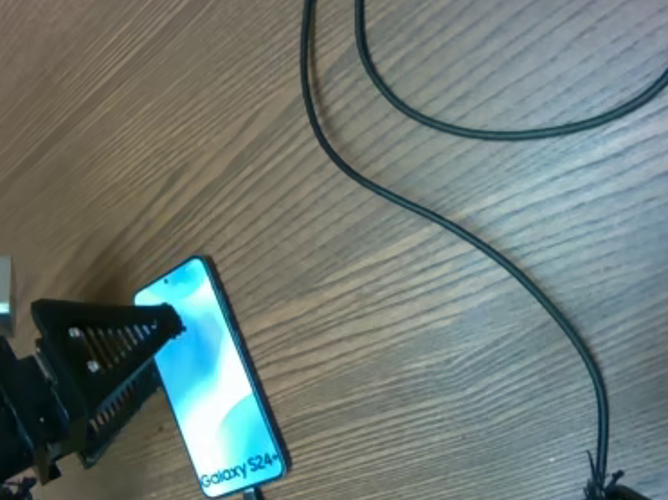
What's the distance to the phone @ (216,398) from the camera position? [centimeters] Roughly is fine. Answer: 40 cm
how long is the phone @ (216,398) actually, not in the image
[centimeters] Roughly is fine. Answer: 16 cm
